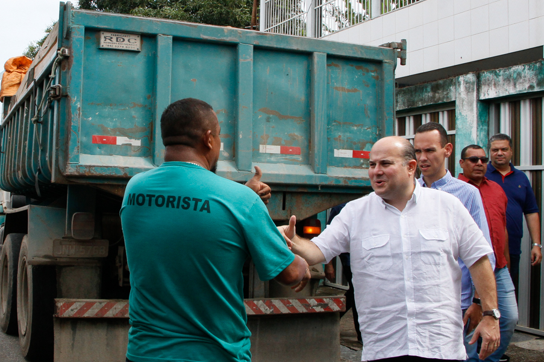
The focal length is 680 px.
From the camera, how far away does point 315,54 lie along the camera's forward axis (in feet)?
16.6

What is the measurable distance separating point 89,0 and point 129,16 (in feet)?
73.9

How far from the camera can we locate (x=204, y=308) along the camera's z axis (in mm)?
2134

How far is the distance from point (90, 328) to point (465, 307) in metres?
2.43

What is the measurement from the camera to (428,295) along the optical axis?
114 inches

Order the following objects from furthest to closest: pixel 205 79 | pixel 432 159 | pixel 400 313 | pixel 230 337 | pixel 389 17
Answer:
pixel 389 17 > pixel 205 79 > pixel 432 159 > pixel 400 313 > pixel 230 337

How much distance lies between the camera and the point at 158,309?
2.16 metres

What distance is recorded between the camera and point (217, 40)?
4748 millimetres

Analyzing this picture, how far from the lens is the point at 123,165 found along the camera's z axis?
4.39 m

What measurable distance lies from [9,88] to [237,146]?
17.0ft

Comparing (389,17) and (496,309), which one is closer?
(496,309)

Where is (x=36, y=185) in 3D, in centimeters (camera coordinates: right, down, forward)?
(-203, 4, 567)

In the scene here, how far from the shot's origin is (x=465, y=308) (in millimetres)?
3849

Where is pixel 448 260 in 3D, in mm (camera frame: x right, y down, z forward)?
(745, 336, 2975)

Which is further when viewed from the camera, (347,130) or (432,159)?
(347,130)

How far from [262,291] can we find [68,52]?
2.26 m

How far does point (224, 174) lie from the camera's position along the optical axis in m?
4.64

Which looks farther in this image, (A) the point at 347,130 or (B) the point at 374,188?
(A) the point at 347,130

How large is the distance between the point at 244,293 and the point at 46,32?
23805 millimetres

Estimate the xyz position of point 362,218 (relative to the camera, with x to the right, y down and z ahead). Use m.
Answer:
(0.40, 0.17, 3.07)

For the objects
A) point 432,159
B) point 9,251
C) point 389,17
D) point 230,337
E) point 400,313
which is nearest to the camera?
point 230,337

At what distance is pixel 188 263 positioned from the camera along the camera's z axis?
82.8 inches

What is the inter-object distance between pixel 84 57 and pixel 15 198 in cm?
411
